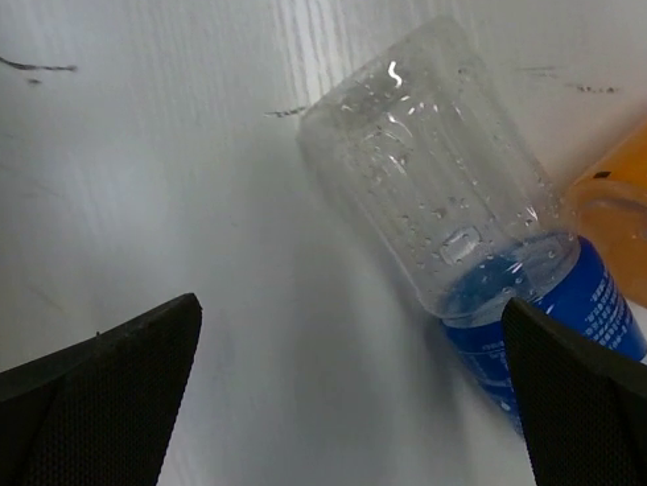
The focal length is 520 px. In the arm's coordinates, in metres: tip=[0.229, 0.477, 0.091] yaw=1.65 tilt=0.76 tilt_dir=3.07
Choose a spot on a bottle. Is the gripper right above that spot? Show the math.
Bottle: at (412, 139)
Spot straight below the gripper: (334, 266)
Gap right in the image: about 0.032 m
Gap up in the image: about 0.053 m
Image right, in the arm's axes = (cos(yaw), sin(yaw)) = (cos(1.65), sin(1.65)) = (-0.079, 0.997)
Image up, in the arm's axes = (-sin(yaw), cos(yaw)) = (-0.997, -0.079)
Move = gap right * image right + gap up * image up = 0.032 * (-0.079, 0.997) + 0.053 * (-0.997, -0.079) = (-0.055, 0.028) m
Goal = tip + move = (0.229, 0.477) + (-0.055, 0.028) = (0.174, 0.505) m
Length of the move = sqrt((-0.055)^2 + 0.028^2) = 0.062 m
Lined up (within 0.02 m)? 0.062 >= 0.02, so no
